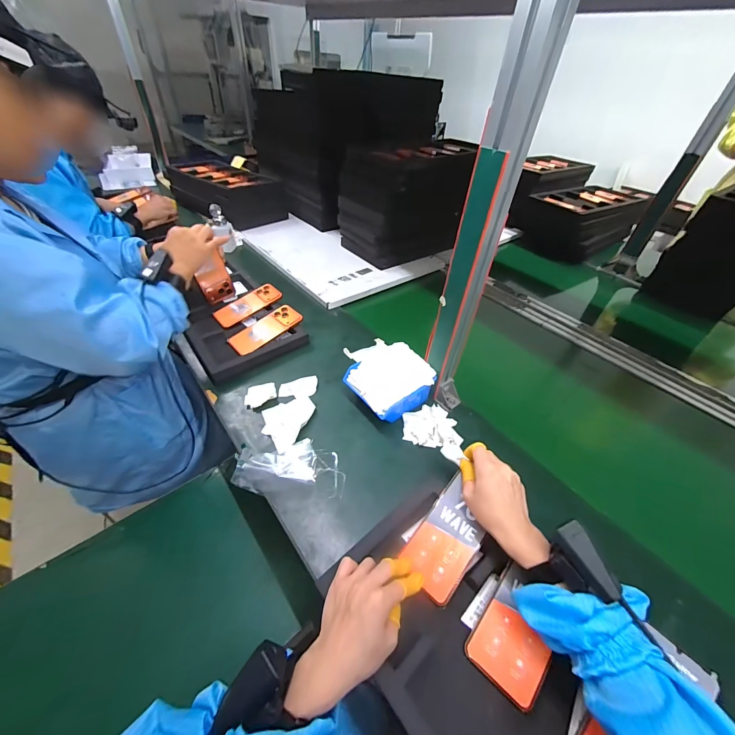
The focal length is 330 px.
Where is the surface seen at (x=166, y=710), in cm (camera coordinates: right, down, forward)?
(-20.1, 34.1, 32.4)

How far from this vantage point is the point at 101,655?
52.1cm

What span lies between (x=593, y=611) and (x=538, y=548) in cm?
6.8

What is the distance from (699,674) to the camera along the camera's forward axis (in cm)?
32.2

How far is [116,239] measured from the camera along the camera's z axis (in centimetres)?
78.2

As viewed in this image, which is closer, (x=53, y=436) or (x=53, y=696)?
(x=53, y=696)

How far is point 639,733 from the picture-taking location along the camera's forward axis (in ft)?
0.776

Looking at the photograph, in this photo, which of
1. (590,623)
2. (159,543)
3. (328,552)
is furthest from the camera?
(159,543)

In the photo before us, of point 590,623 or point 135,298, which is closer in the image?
point 590,623

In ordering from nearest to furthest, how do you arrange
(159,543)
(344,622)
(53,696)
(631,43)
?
(344,622)
(53,696)
(159,543)
(631,43)

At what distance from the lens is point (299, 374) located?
678 millimetres

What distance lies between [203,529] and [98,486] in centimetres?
32.1

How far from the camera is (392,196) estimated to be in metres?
0.879

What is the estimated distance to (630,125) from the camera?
1.917 meters

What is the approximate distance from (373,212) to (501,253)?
0.604 metres

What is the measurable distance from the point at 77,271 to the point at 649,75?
9.051 feet

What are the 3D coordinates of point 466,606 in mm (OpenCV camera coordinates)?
(120, 291, 395)

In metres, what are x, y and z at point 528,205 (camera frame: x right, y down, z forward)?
(0.598, -0.602, 1.207)

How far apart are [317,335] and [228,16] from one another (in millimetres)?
1946

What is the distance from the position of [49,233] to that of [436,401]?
2.487ft

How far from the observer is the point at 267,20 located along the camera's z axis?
1752 mm

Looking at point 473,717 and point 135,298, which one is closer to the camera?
point 473,717

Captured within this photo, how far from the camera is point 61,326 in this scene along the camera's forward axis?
19.58 inches
